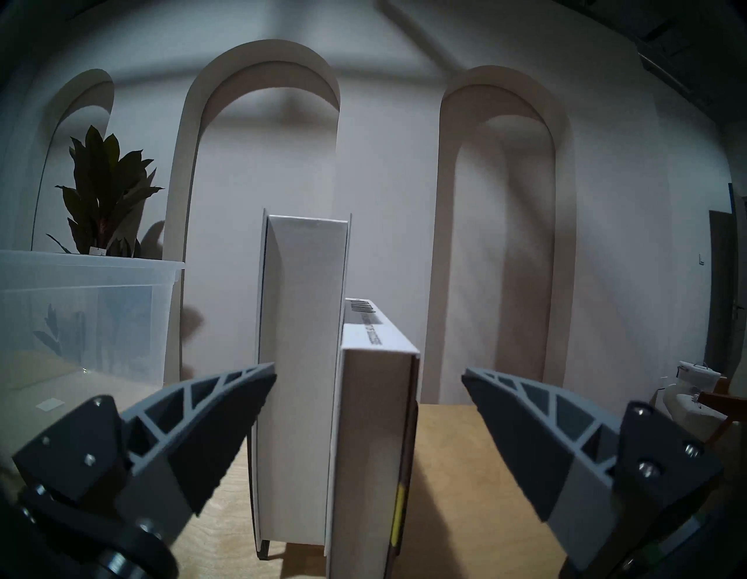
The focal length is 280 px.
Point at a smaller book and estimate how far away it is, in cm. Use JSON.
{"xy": [371, 445], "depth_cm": 11.6}
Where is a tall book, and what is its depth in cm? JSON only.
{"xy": [303, 363], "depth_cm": 15.9}
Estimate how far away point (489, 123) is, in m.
1.535
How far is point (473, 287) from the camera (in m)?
1.560
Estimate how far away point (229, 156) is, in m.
1.443
